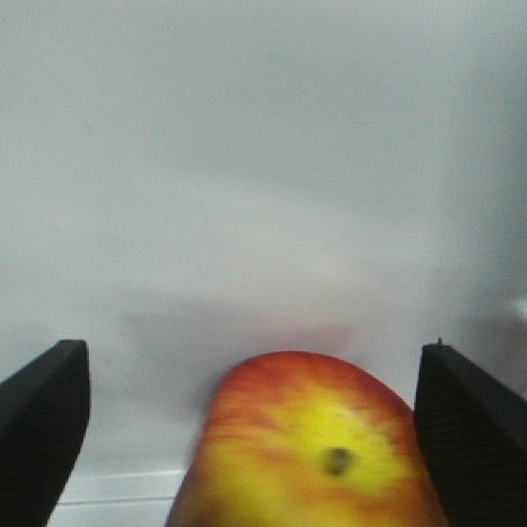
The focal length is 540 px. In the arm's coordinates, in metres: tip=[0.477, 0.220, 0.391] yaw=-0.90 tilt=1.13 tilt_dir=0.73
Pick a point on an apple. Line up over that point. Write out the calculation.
Apple: at (309, 444)
Going straight down, the gripper lands at: (269, 428)
Gap right in the picture: about 0.009 m
Gap up in the picture: about -0.005 m
Picture right, in the arm's axes = (cos(yaw), sin(yaw)) = (cos(-0.90), sin(-0.90)) = (0.622, -0.783)
Picture up, in the arm's axes = (-sin(yaw), cos(yaw)) = (0.783, 0.622)
Move = gap right * picture right + gap up * picture up = 0.009 * (0.622, -0.783) + (-0.005) * (0.783, 0.622) = (0.002, -0.010) m
Goal = tip + move = (0.477, 0.220) + (0.002, -0.010) = (0.479, 0.210) m
Distance to move = sqrt(0.002^2 + (-0.010)^2) = 0.010 m
Lined up already (within 0.02 m)? 0.010 < 0.02, so yes
